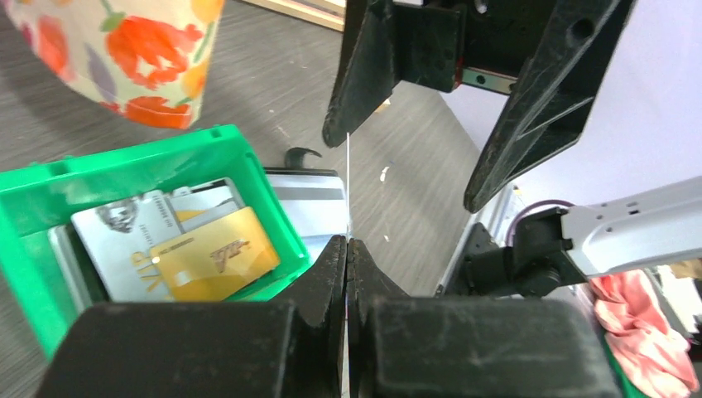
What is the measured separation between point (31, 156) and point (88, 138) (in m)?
0.035

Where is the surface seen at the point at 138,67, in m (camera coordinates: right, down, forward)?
(-0.106, -0.067, 0.177)

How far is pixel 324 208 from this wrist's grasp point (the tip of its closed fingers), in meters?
0.214

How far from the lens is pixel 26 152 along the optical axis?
232 mm

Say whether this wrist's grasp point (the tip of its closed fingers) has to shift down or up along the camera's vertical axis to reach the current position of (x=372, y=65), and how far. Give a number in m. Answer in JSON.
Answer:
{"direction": "up", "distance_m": 0.095}

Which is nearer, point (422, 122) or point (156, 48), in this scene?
point (156, 48)

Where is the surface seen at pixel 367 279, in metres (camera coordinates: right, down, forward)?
(0.005, 0.020, 0.095)

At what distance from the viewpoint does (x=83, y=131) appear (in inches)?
10.12

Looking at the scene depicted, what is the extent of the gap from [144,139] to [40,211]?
4.23 inches

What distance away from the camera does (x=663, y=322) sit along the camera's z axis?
0.690 meters

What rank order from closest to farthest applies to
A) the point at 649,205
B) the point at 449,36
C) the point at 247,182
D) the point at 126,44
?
the point at 126,44 → the point at 449,36 → the point at 247,182 → the point at 649,205

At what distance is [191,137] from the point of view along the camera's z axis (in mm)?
224

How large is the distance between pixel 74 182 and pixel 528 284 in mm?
428

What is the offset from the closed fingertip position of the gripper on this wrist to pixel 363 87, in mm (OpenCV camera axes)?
(10, -83, 57)

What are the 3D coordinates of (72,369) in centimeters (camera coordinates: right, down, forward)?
(-2.4, 1.4, 3.1)

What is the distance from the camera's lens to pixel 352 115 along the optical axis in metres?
0.208

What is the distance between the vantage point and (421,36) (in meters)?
0.208

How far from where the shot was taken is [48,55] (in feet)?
0.616

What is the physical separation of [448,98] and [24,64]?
1.969 feet

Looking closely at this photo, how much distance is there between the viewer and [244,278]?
0.876ft

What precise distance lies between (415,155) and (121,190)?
39.6cm

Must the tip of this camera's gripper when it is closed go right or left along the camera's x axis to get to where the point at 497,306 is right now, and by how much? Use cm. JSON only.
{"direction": "right", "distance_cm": 1.6}

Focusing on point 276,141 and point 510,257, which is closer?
point 276,141

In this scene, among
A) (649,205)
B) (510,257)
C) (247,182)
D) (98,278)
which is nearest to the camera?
(98,278)

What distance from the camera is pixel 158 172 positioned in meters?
0.227

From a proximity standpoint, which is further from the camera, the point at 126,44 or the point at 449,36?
the point at 449,36

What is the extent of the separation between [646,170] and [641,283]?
0.952 feet
